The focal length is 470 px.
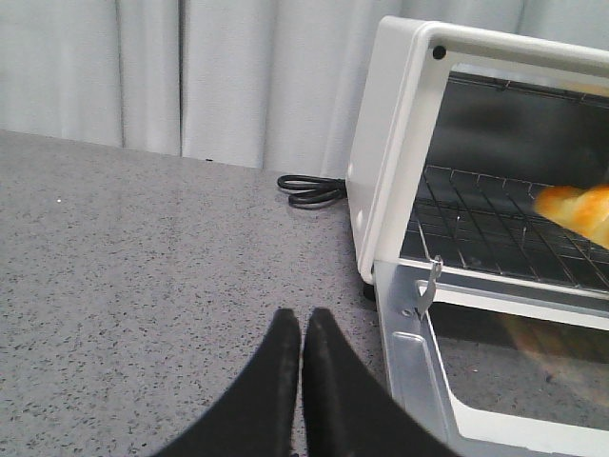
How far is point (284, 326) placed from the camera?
9.9 cm

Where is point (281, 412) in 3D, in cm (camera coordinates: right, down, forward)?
(-0.4, 3.0, 7.0)

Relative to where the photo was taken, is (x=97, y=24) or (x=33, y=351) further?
(x=97, y=24)

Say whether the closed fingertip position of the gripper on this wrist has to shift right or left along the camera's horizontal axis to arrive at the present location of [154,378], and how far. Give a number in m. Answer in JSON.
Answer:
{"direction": "left", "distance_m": 0.085}

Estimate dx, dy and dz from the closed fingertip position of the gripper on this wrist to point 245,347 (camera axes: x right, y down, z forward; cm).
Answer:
(-3.7, 5.5, 18.4)

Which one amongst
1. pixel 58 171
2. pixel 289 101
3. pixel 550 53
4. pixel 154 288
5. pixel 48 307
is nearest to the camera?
pixel 550 53

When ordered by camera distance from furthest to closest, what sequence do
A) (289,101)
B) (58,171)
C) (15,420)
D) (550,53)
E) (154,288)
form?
1. (289,101)
2. (58,171)
3. (154,288)
4. (550,53)
5. (15,420)

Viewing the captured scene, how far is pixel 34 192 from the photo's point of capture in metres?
0.46

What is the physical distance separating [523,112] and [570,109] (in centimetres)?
4.3

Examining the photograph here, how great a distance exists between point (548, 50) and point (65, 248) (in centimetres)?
36.8

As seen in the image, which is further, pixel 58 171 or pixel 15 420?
pixel 58 171

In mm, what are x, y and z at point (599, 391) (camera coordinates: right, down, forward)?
(190, 118, 305)

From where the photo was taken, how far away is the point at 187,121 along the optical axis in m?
0.60

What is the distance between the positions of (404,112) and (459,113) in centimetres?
22.0

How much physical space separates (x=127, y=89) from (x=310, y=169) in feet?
0.82

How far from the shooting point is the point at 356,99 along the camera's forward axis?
578 mm

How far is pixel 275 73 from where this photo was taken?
1.900 ft

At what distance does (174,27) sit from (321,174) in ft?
0.82

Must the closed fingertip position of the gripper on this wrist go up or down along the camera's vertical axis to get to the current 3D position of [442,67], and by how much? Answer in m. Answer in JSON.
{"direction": "up", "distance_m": 0.119}

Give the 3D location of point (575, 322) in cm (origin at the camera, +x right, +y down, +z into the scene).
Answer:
(17.8, 7.4, 31.3)

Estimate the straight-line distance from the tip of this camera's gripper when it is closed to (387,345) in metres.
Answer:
0.16

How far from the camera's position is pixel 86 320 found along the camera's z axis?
0.998 ft

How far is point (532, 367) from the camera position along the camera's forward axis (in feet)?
1.05

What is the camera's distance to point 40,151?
560mm

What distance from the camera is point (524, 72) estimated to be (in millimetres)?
285
